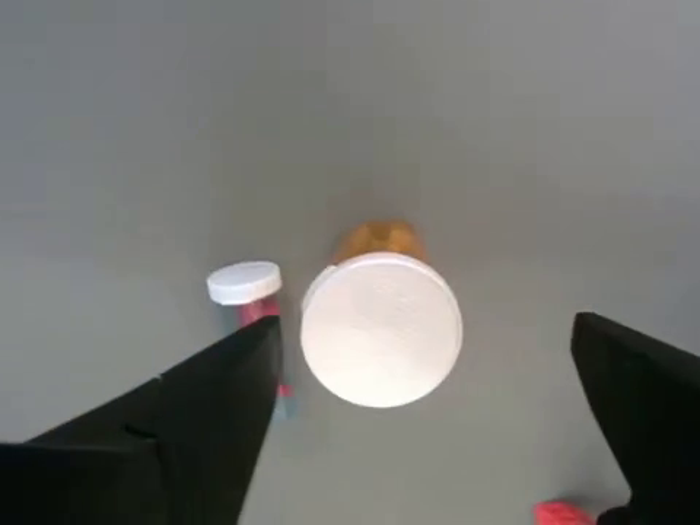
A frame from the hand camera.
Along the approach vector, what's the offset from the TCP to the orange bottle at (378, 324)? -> Approximately 2.1 centimeters
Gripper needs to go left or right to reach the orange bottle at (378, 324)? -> Left
